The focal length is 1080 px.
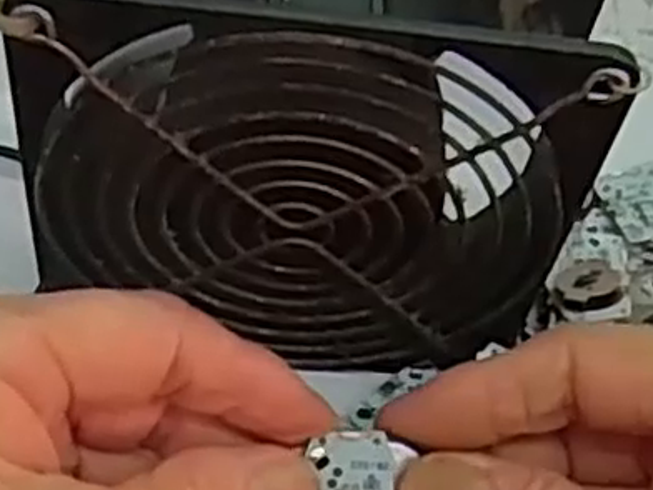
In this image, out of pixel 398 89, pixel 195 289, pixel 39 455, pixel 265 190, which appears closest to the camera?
pixel 39 455

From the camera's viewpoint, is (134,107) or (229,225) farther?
(229,225)

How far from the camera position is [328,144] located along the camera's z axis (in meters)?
0.216

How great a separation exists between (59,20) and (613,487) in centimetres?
14.5

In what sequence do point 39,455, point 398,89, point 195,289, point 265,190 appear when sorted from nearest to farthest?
point 39,455
point 398,89
point 265,190
point 195,289

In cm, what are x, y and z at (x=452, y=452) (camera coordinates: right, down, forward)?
(2.5, 4.1, 21.9)

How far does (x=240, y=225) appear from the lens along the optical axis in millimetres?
238

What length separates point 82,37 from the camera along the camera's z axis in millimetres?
196

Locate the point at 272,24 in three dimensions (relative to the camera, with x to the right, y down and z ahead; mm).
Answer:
(-10, -39, 192)

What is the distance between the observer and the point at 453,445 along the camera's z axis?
21.8cm

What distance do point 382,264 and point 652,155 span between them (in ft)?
0.438

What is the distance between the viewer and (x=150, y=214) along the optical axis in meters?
0.235

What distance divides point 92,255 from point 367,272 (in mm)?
63

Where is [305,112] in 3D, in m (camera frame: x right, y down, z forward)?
(-0.004, -0.025, 0.208)

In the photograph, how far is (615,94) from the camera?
0.200 m

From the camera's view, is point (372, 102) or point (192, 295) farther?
point (192, 295)

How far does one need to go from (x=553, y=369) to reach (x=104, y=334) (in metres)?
0.086

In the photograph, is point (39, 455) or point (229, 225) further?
point (229, 225)

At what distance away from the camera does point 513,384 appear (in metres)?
0.215

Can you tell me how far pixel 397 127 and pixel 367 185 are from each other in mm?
20

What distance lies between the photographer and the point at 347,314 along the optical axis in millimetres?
264

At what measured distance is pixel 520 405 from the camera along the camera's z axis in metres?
0.215
